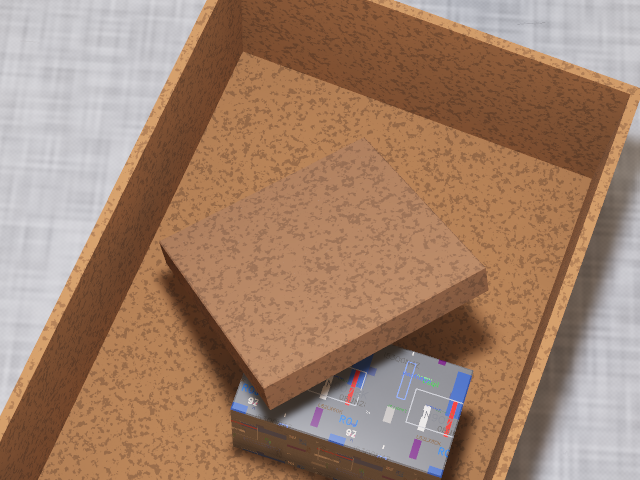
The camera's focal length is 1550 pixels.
Which object has the greater depth, pixel (29,401) or pixel (47,77)? Tell me briefly.
Answer: Pixel (47,77) is further.
quick check: the box at (361,419) or pixel (281,160) closer to cam? Tell me briefly.
Answer: The box at (361,419) is in front.
Pixel (231,343) — depth? (Unit: cm) Tell me briefly.
Answer: Roughly 84.8 cm from the viewpoint.
Depth to pixel (441,75), please. (Unit: cm) Tell me briefly.
Answer: I'd say 97.3 cm.
Depth estimate for pixel (457,207), please. (Unit: cm) Tell me briefly.
Answer: Close to 100.5 cm.
